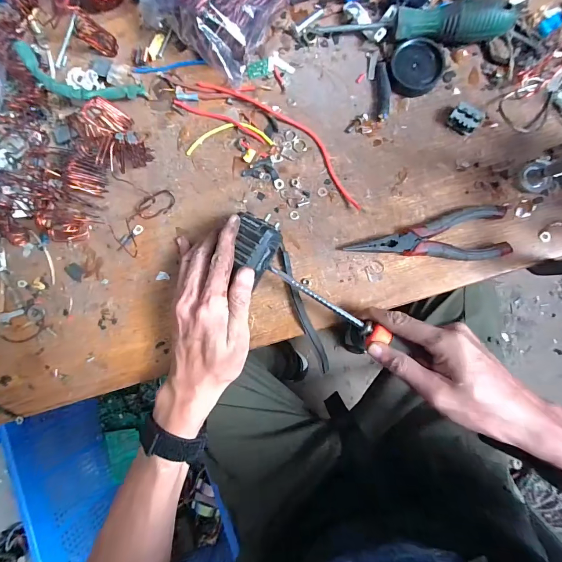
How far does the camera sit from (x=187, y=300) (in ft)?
0.961

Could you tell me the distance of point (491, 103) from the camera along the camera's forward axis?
33.4 centimetres

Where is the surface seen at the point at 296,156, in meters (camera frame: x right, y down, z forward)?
(0.016, -0.134, 0.347)

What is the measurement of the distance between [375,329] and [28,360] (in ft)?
1.241

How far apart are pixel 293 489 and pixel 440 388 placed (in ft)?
1.007

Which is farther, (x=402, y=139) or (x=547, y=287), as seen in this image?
(x=547, y=287)

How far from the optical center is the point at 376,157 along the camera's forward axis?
340mm

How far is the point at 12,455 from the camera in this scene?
73.1cm

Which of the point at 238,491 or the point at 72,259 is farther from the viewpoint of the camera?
the point at 238,491

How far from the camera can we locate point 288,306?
0.344m

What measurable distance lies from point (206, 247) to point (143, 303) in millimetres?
107

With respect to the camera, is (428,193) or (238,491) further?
(238,491)

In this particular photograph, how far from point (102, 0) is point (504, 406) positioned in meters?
0.568

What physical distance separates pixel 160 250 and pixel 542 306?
43.83 inches

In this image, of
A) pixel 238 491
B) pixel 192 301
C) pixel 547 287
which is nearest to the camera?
pixel 192 301

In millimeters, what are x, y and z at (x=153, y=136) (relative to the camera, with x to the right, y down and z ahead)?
(-141, -160, 359)

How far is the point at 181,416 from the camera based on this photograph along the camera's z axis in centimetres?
30.0

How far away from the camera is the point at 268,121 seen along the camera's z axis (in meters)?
0.348

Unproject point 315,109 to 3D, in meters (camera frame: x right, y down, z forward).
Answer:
(0.037, -0.184, 0.347)

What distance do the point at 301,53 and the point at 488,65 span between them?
19.3cm

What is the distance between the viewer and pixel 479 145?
13.06 inches

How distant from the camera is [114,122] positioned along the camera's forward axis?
1.131 feet

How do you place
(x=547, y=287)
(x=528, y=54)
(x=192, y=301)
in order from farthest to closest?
(x=547, y=287), (x=528, y=54), (x=192, y=301)
